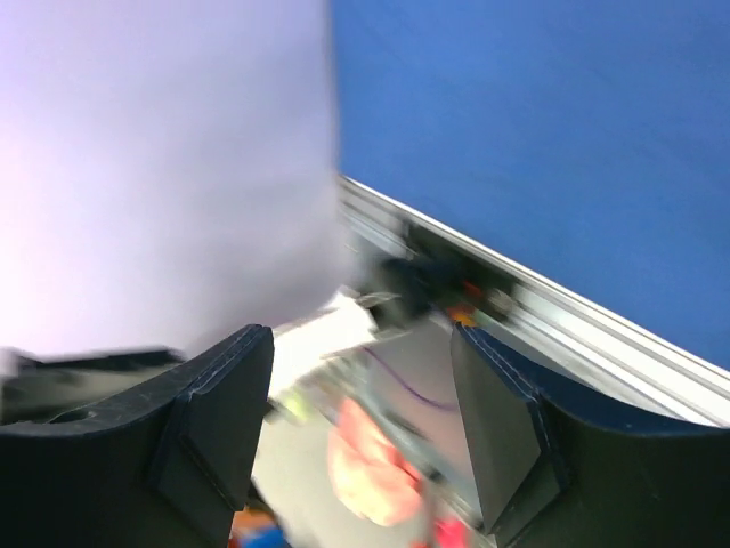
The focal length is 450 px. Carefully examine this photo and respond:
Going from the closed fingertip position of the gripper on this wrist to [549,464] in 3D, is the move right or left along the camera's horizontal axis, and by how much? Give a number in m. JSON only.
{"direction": "right", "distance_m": 0.033}

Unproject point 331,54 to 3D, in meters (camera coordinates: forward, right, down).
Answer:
(0.683, -0.048, -0.333)

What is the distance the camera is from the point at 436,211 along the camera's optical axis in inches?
23.85

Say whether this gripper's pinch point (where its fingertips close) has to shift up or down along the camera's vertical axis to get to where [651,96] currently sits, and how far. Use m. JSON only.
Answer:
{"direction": "up", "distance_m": 0.152}

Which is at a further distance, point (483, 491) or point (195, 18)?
point (195, 18)

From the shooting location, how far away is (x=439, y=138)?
0.550 metres

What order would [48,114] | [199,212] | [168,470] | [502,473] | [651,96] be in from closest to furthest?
[168,470]
[502,473]
[651,96]
[48,114]
[199,212]

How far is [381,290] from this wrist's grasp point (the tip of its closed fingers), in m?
0.386

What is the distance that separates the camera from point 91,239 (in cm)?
60.1

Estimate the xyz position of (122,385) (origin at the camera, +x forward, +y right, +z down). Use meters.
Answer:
(0.252, -0.136, 0.064)

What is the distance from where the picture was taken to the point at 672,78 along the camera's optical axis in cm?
32.2

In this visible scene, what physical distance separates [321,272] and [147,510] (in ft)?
2.585

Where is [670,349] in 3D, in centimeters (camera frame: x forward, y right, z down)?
(39.6, 27.4, 6.9)

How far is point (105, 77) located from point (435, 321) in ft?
1.809

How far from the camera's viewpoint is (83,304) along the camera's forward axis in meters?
0.629

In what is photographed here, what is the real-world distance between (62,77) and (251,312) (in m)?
0.439

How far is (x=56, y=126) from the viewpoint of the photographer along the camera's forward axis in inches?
20.91

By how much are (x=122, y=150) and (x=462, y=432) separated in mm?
662

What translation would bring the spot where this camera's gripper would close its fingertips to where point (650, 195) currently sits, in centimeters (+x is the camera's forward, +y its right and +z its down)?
(21.4, 23.8, -8.1)

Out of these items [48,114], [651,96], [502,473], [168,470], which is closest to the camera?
[168,470]

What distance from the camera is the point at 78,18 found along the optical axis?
0.506 m

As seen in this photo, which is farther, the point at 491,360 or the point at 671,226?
the point at 671,226

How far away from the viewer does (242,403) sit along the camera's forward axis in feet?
0.379

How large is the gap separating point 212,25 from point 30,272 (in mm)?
399

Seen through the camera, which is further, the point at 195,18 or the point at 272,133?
the point at 272,133

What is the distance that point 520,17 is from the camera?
1.330 ft
